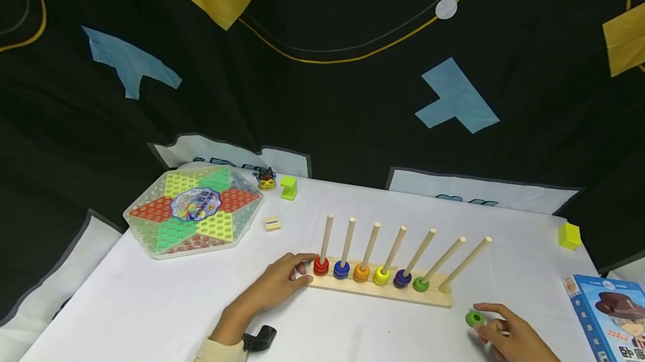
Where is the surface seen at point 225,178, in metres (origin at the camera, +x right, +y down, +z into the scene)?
(-0.233, -0.007, 0.736)

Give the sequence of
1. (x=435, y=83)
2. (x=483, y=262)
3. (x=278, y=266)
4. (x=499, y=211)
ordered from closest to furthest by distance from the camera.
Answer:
1. (x=435, y=83)
2. (x=278, y=266)
3. (x=483, y=262)
4. (x=499, y=211)

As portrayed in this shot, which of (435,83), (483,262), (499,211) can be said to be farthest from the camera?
(499,211)

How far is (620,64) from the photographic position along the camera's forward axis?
0.413 metres

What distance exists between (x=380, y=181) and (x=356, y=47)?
1.229ft

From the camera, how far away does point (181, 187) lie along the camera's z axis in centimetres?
70.8

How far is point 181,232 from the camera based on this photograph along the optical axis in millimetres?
624

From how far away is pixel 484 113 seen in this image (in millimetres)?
506

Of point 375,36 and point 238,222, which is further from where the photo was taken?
point 238,222

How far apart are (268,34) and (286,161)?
0.332 meters

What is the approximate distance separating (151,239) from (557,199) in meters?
0.894

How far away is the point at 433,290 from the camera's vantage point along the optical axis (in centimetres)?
55.3

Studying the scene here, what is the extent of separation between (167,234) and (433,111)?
1.912 ft

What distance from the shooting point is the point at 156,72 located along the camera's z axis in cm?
55.0

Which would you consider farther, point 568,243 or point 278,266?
point 568,243

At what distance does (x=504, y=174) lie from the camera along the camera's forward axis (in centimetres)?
61.9

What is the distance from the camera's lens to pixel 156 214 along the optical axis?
0.649 meters

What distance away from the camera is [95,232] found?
57.0cm

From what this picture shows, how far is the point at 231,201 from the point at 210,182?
0.273 ft

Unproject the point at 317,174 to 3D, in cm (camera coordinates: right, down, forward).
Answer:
(-1.2, -1.9, 75.5)

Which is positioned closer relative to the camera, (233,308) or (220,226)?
(233,308)

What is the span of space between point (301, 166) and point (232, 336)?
0.434 m

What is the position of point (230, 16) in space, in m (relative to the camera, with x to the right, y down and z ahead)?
(-0.145, -0.290, 0.484)
